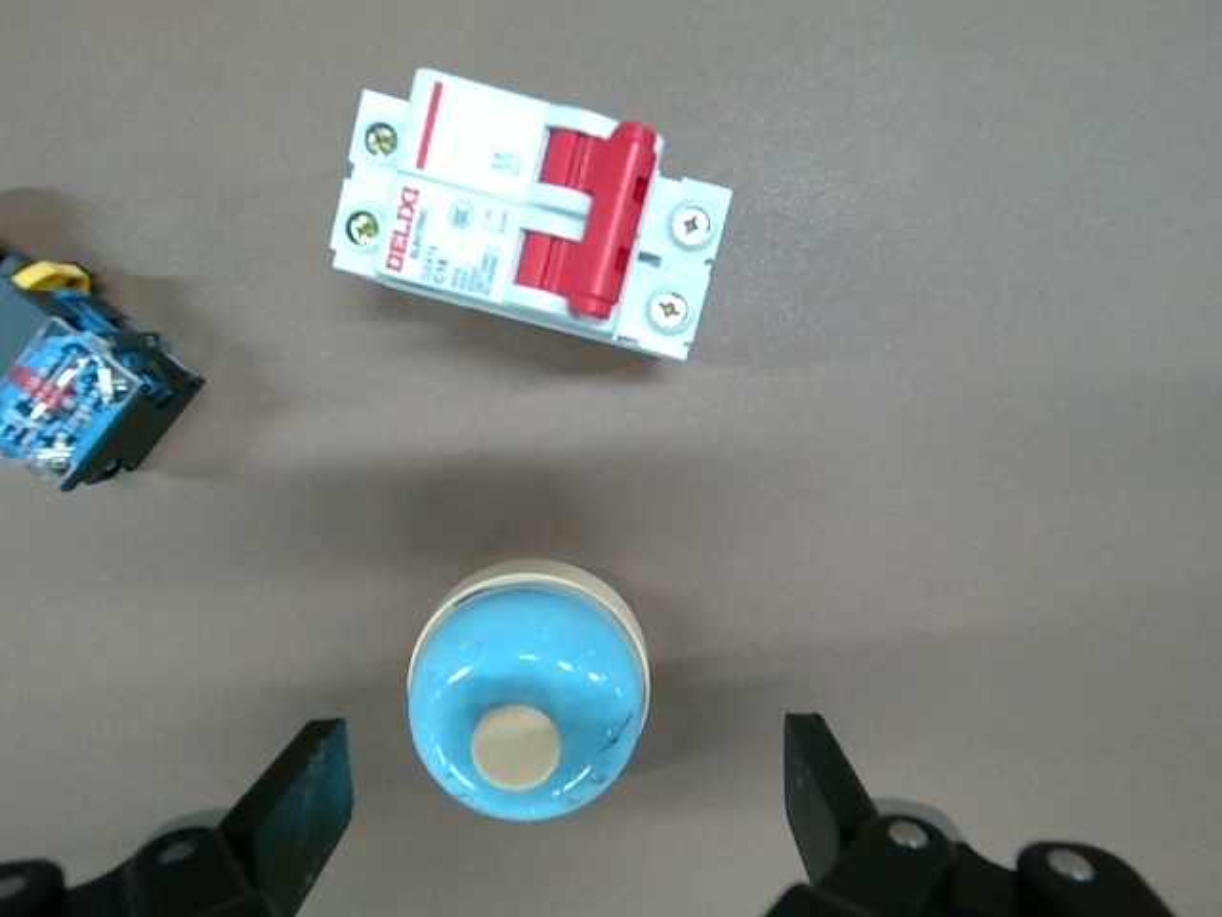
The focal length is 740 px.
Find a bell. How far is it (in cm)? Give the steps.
Pixel: (529, 688)
Edge pixels: (528, 560), (528, 820)
Size in pixels = 820 − 560 = 260 px
True size ≈ 6.3 cm
Depth = focal length × true size ÷ size in pixels = 740 × 6.3 ÷ 260 = 17.9 cm
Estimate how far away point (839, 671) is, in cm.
20.6
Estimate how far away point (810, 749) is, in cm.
13.1
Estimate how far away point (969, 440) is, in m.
0.20
